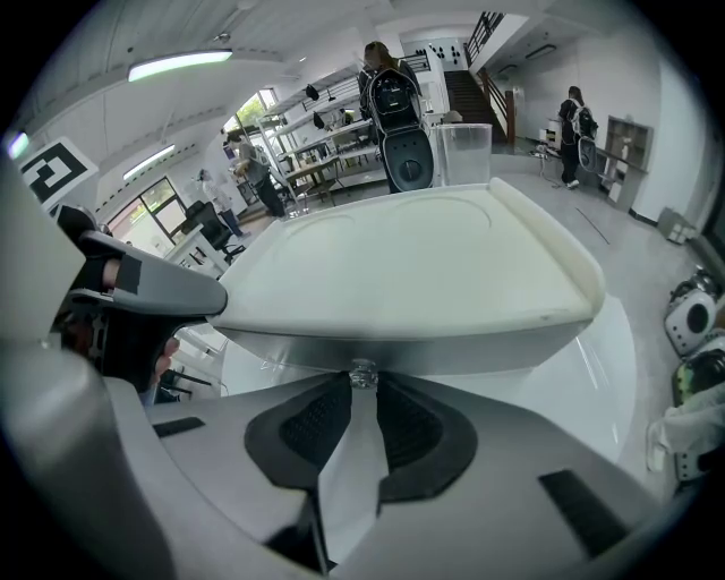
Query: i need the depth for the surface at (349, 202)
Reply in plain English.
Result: The surface at (349, 202) sits 232.2 cm from the camera.
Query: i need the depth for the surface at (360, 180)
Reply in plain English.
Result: The surface at (360, 180) sits 258.4 cm from the camera.
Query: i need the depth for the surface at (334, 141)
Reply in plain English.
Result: The surface at (334, 141) sits 255.2 cm from the camera.
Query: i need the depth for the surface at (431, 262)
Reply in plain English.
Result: The surface at (431, 262) sits 9.6 cm from the camera.
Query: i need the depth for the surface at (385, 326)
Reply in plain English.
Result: The surface at (385, 326) sits 8.2 cm from the camera.
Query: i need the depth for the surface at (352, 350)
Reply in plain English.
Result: The surface at (352, 350) sits 9.7 cm from the camera.
